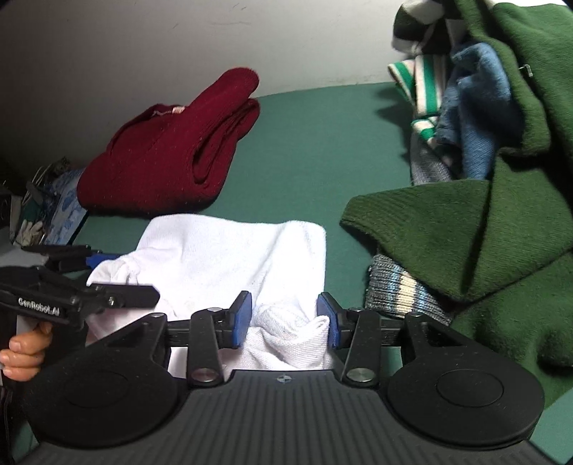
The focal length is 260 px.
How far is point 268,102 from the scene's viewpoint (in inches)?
14.13

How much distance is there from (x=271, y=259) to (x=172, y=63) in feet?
1.299

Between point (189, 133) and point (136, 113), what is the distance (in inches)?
13.90

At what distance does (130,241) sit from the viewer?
0.286m

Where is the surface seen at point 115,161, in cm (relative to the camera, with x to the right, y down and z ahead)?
(-22.7, -9.5, 29.8)

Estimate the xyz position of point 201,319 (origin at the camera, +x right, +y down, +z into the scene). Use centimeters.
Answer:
(-2.9, 3.0, 8.6)

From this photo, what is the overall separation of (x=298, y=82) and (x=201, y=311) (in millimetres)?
358

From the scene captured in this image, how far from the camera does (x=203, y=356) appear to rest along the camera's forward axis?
64 mm

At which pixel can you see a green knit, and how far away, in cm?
(483, 232), 11.5 cm

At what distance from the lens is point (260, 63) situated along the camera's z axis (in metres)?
0.333

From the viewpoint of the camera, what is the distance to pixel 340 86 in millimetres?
325

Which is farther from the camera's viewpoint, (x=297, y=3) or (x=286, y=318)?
(x=297, y=3)

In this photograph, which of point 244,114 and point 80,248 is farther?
point 244,114

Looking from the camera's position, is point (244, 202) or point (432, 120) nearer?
point (432, 120)

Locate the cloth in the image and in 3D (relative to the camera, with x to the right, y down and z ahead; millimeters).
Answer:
[233, 257], at (-42, 20, 215)

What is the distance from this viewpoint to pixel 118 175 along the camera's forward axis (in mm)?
282

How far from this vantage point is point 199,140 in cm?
24.4

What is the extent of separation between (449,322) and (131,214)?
0.364m

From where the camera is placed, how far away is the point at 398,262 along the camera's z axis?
151 mm

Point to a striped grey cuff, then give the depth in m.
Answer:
[401,290], 0.143 m
